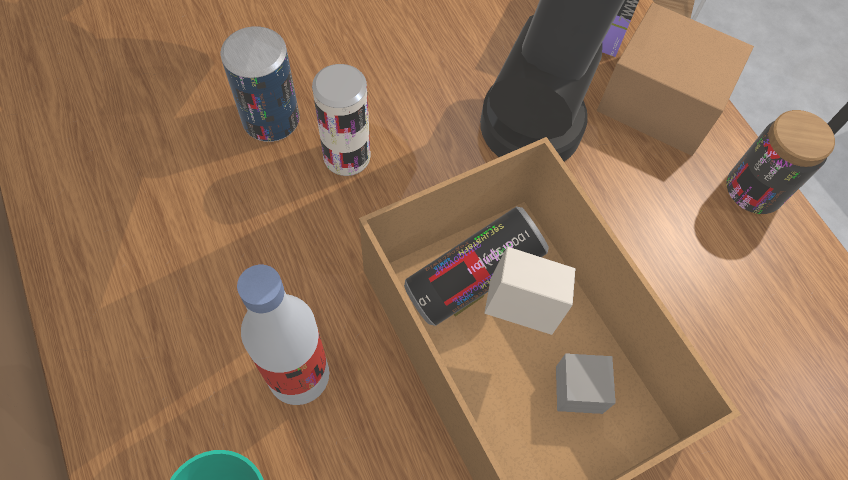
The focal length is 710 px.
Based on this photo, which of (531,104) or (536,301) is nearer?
(536,301)

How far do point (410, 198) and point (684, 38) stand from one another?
38.2 cm

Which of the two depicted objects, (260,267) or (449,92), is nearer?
(260,267)

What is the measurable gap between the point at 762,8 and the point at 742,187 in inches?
60.02

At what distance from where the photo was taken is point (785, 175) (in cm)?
72.4

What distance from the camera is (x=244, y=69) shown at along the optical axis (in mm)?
709

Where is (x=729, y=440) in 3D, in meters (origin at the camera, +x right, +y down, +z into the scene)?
(0.295, 0.193, 0.688)

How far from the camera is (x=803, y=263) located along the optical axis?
77.6cm

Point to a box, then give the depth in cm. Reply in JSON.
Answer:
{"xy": [674, 78], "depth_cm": 76.9}

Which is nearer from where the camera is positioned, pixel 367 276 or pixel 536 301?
pixel 536 301

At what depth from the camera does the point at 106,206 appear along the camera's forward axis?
77.2 centimetres

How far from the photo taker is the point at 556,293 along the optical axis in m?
0.60

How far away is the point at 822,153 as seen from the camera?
0.70 metres

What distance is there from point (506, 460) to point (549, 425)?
0.178ft

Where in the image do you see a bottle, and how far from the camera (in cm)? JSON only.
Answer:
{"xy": [282, 337], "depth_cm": 54.2}

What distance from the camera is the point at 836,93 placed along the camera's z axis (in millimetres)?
1910

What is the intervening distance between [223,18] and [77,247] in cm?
33.9

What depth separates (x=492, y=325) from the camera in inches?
28.62

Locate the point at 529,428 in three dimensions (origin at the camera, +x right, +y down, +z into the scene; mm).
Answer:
(101, 180, 683)
